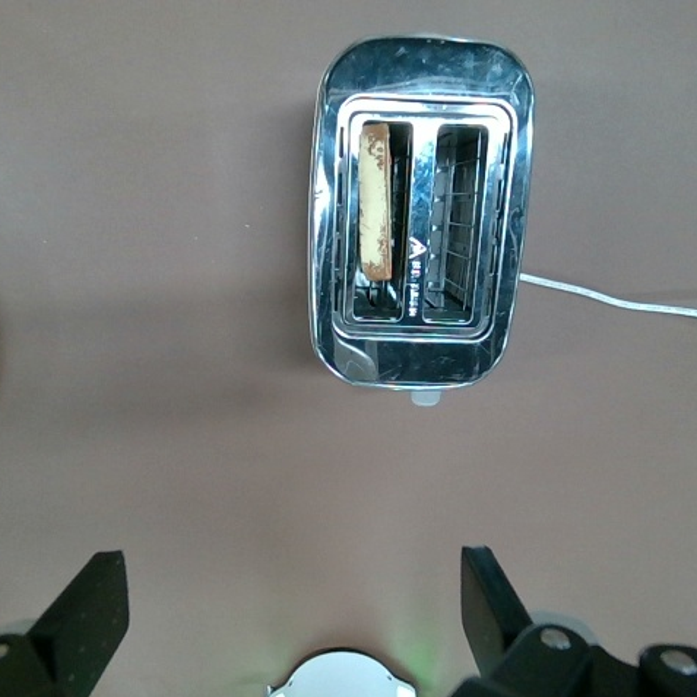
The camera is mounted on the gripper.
longest dimension the toaster @ [424, 117]
Use millimetres. Number only. Answer: 245
Exceeds 200mm in width: the toaster @ [424, 117]? Answer yes or no. Answer: no
how far away is the toaster @ [424, 117] from the camera in this shot
Use millimetres. Number only. Answer: 383
